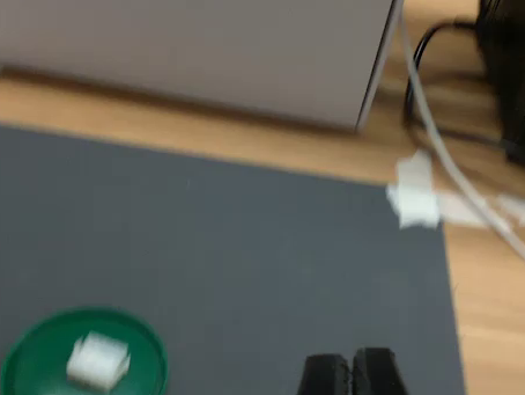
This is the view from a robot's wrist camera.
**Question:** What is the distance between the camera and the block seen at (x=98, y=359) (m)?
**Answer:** 0.386 meters

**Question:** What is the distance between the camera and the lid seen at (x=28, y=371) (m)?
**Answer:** 0.381 meters

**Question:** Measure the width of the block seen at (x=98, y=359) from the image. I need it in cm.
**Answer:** 3.2 centimeters

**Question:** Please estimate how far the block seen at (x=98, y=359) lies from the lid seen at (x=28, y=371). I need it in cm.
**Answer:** 3.7 centimeters

